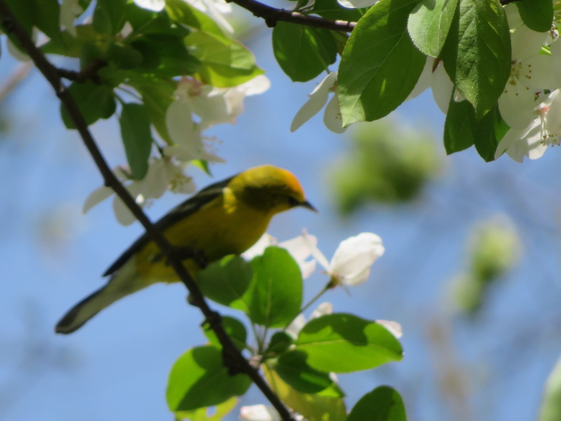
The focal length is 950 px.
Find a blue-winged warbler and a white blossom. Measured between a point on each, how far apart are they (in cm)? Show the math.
Blue-winged warbler: pixel (201, 232), depth ≈ 41.0 cm
White blossom: pixel (143, 187), depth ≈ 32.6 cm
Gap across the image ≈ 2.2 cm
Depth gap = 41.0 - 32.6 = 8.4 cm
Straight-line distance = √(gap across the image² + depth gap²) = √(2.2² + 8.4²) = 8.7 cm
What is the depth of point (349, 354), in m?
0.293
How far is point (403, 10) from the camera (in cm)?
23.7
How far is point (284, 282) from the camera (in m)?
0.298
